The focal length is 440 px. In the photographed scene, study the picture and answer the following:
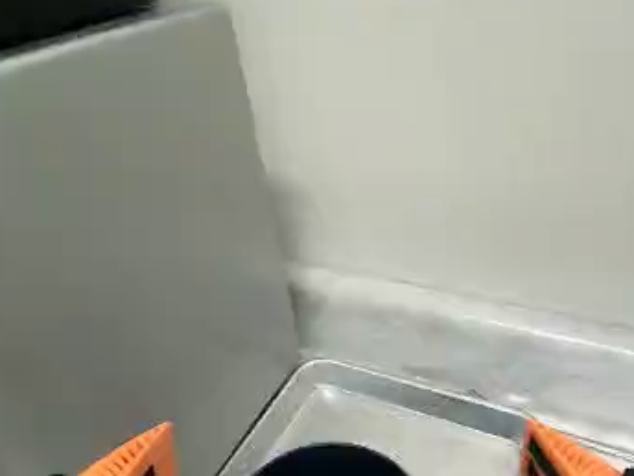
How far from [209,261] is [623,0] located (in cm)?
27.8

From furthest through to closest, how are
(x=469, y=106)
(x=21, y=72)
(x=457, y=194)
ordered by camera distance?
(x=457, y=194) → (x=469, y=106) → (x=21, y=72)

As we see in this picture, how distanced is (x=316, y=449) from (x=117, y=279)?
13.4cm

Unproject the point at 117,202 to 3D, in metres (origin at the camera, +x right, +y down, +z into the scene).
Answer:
(-0.098, -0.016, 0.232)

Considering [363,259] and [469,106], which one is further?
[363,259]

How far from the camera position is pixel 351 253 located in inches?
16.87

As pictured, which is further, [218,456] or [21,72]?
[218,456]

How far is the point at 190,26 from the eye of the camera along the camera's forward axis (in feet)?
0.87

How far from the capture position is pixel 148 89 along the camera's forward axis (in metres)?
0.24

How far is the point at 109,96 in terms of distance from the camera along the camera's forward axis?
226 mm

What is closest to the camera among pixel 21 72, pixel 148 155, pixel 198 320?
pixel 21 72

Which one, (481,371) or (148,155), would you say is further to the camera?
(481,371)

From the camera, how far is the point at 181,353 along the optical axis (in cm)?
27.9

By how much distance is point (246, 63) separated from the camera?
0.39m

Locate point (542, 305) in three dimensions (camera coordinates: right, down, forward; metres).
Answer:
(0.190, 0.056, 0.356)

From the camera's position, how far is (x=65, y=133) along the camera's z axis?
0.21 metres

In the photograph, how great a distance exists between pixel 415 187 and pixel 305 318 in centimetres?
17.9

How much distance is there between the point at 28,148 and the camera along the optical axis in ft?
0.64

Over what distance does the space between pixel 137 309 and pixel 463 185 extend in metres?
0.25

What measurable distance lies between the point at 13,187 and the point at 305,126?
23.8 cm

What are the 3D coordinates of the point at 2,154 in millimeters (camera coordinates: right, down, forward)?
(-121, -31, 187)

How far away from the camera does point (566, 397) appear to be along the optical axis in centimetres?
34.7

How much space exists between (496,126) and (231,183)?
0.18 m
